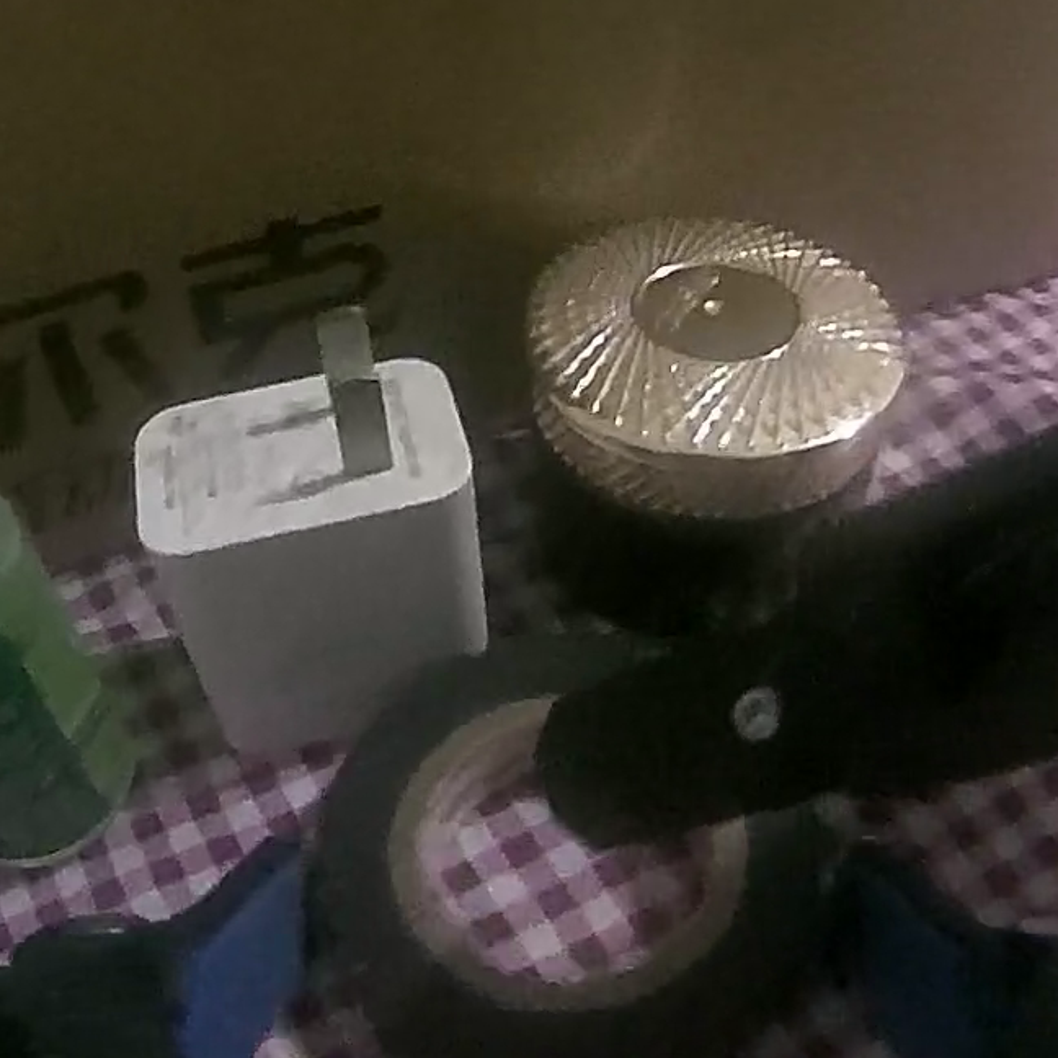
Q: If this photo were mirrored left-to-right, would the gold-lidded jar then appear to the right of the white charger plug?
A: no
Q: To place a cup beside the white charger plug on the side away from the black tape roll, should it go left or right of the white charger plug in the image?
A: left
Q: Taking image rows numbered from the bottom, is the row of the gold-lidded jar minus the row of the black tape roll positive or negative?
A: positive
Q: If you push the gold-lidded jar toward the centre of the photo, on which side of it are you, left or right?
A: right
